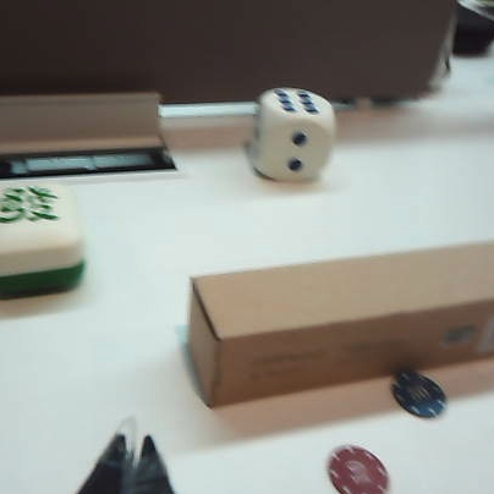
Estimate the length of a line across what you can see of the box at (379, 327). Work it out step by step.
Real size ≈ 8.9 cm
Edge pixels: (367, 257), (388, 374)
Size in pixels = sqrt((388 - 367)^2 + (374 - 257)^2) = 119 px
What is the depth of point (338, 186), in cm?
65.0
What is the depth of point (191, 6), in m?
0.669
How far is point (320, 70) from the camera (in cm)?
76.6
